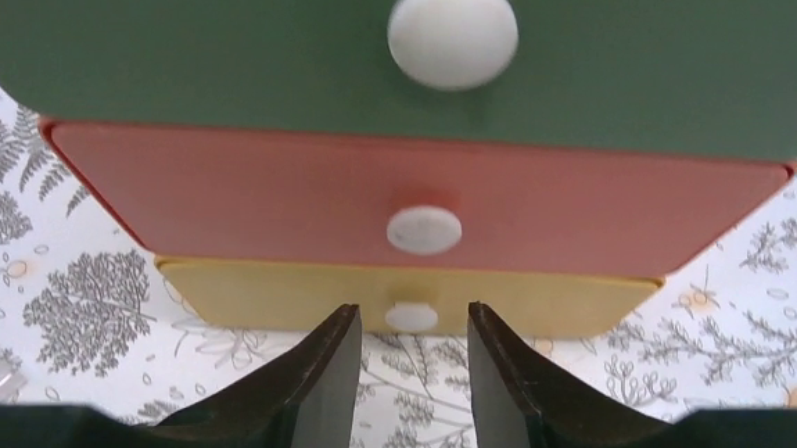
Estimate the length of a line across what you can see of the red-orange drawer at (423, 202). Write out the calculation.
Actual size ≈ 18.3 cm
Opposite edges: (90, 187), (742, 217)
Size in the image = sqrt((742 - 90)^2 + (217 - 187)^2) = 653 px
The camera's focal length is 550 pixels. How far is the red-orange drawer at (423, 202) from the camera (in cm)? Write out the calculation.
Distance = focal length * actual size / size in the image = 550 * 18.3 / 653 = 15.4 cm
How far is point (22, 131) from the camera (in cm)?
29.9
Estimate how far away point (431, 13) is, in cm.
8.9
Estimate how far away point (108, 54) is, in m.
0.105
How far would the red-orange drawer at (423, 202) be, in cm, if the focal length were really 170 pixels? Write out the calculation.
Distance = focal length * actual size / size in the image = 170 * 18.3 / 653 = 4.8 cm
